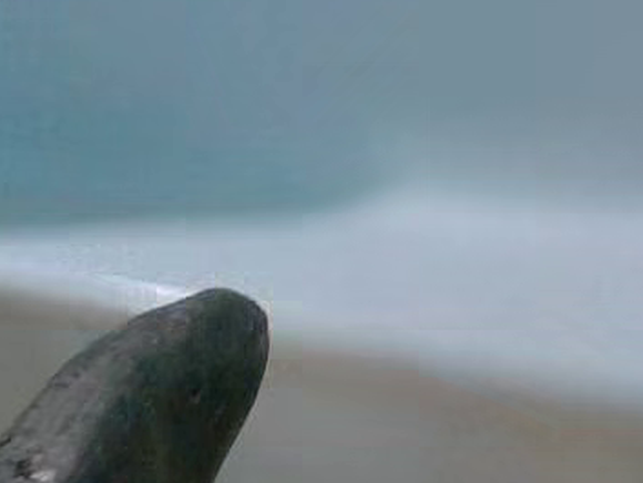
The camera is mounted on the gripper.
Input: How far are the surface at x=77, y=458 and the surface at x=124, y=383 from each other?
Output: 0.010 meters
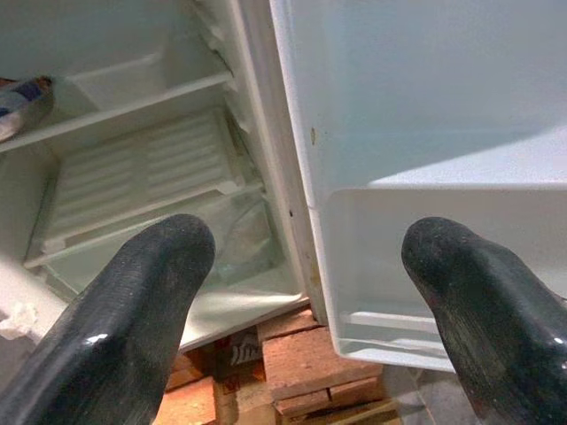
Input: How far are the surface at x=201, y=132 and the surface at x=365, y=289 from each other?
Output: 0.407 meters
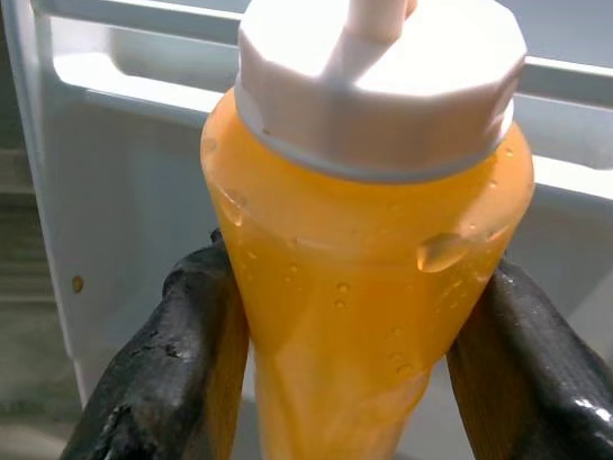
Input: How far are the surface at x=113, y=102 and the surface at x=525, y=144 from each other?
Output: 0.253 meters
